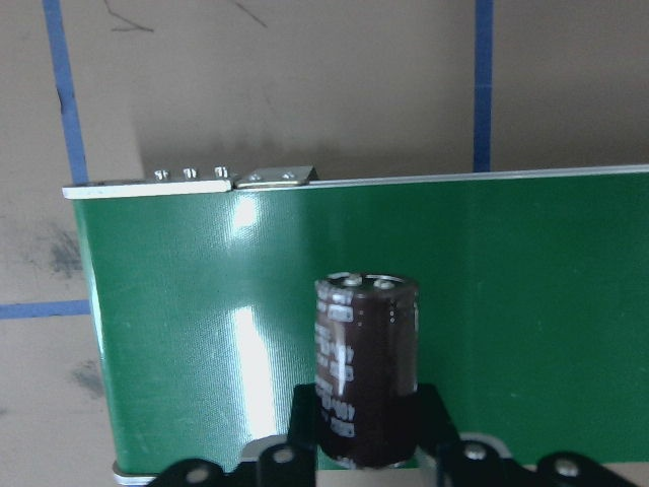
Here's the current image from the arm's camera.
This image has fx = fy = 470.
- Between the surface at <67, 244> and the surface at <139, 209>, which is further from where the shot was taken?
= surface at <67, 244>
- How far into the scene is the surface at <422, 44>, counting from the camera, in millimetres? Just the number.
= 266
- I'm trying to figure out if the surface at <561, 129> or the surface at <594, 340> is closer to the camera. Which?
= surface at <594, 340>
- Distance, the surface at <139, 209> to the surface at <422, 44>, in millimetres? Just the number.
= 178
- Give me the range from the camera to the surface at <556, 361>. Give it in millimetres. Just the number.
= 236
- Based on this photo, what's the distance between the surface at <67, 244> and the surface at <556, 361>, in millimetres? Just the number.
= 294
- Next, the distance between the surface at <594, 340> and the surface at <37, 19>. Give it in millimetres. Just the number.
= 351
